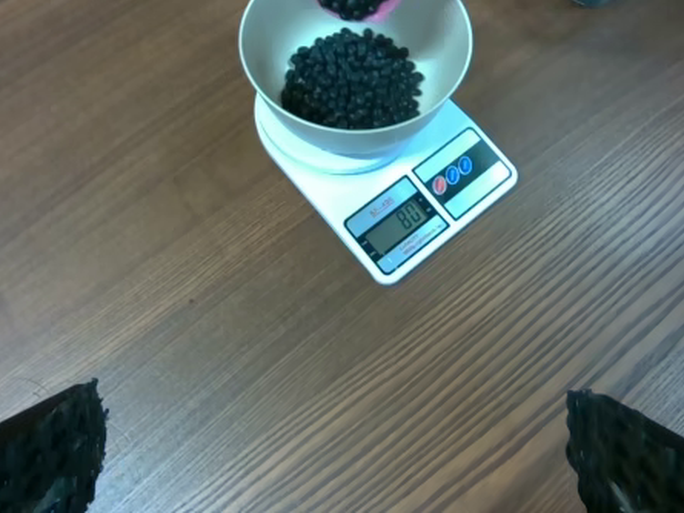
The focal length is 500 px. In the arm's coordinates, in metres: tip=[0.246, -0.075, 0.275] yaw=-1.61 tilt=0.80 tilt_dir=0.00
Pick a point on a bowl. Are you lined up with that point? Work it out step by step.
Bowl: at (286, 20)
Where the gripper would land, going straight down: (357, 415)
Error right in the picture ≈ -0.058 m
Error up in the picture ≈ 0.298 m
Picture right, in the arm's axes = (cos(yaw), sin(yaw)) = (cos(-1.61), sin(-1.61)) = (-0.039, -0.999)
Picture up, in the arm's axes = (-sin(yaw), cos(yaw)) = (0.999, -0.039)
Move = error right * picture right + error up * picture up = -0.058 * (-0.039, -0.999) + 0.298 * (0.999, -0.039) = (0.300, 0.046) m
Goal = tip + move = (0.246, -0.075) + (0.300, 0.046) = (0.546, -0.029) m
Distance to move = sqrt(0.300^2 + 0.046^2) = 0.304 m
Lined up (within 0.02 m)? 0.304 >= 0.02, so no
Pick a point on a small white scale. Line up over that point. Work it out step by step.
Small white scale: at (398, 200)
Where the gripper would land, going straight down: (357, 415)
Error right in the picture ≈ 0.033 m
Error up in the picture ≈ 0.163 m
Picture right, in the arm's axes = (cos(yaw), sin(yaw)) = (cos(-1.61), sin(-1.61)) = (-0.039, -0.999)
Picture up, in the arm's axes = (-sin(yaw), cos(yaw)) = (0.999, -0.039)
Move = error right * picture right + error up * picture up = 0.033 * (-0.039, -0.999) + 0.163 * (0.999, -0.039) = (0.162, -0.039) m
Goal = tip + move = (0.246, -0.075) + (0.162, -0.039) = (0.408, -0.114) m
Distance to move = sqrt(0.162^2 + (-0.039)^2) = 0.167 m
Lined up already (within 0.02 m)? 0.167 >= 0.02, so no
